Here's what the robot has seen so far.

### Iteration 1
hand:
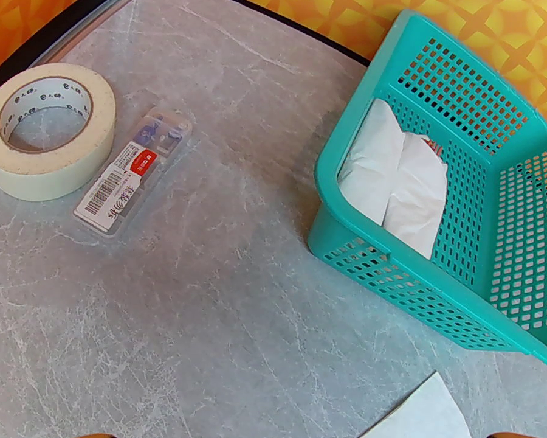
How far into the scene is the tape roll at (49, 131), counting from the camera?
29.9 centimeters
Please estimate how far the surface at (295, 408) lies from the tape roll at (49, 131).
29.6 centimeters

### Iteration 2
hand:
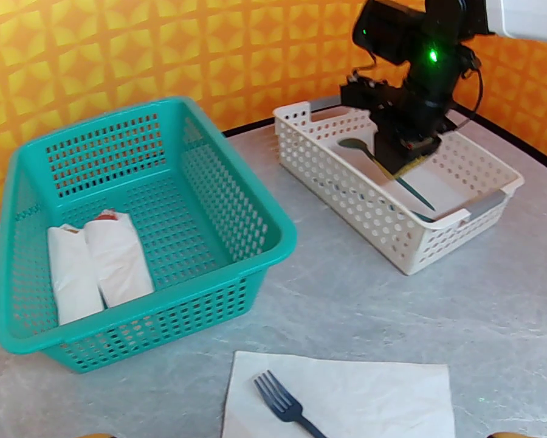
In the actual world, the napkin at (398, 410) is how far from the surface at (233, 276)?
18.3 centimeters
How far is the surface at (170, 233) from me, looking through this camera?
47.8 centimeters

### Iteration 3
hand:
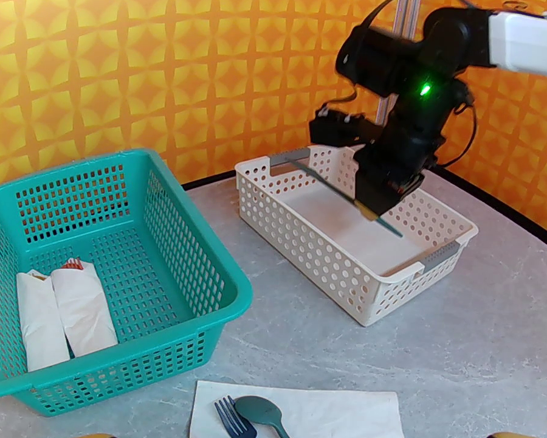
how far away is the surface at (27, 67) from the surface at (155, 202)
27.0 centimeters

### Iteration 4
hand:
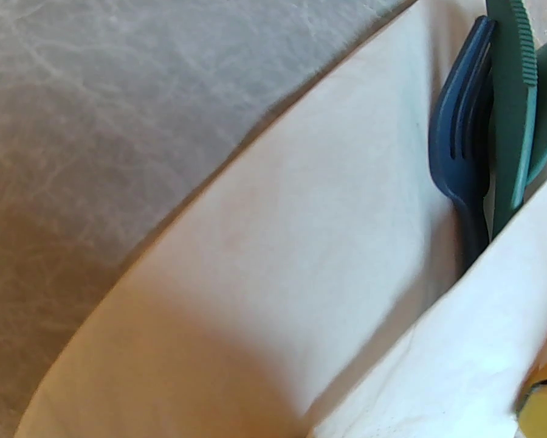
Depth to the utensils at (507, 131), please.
7.9 centimeters
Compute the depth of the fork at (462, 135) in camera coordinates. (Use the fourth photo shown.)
8.9 centimeters
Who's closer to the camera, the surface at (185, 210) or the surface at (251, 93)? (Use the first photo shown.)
The surface at (185, 210)
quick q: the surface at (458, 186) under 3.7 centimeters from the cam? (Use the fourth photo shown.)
No
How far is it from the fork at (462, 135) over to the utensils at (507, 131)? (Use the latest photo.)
1.2 centimeters
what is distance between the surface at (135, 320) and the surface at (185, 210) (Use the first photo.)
9.4 centimeters
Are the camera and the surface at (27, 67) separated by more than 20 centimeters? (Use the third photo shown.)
Yes
